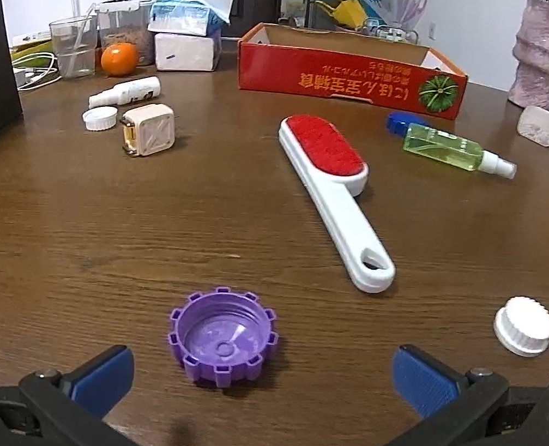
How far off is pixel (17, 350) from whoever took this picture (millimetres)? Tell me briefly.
The depth is 190 millimetres.

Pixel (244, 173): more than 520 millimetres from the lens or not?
No

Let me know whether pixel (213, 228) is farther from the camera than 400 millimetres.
No

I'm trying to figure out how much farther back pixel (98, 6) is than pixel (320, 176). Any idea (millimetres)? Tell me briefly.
It's 274 millimetres deeper.

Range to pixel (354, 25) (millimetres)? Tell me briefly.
The depth is 2535 millimetres.

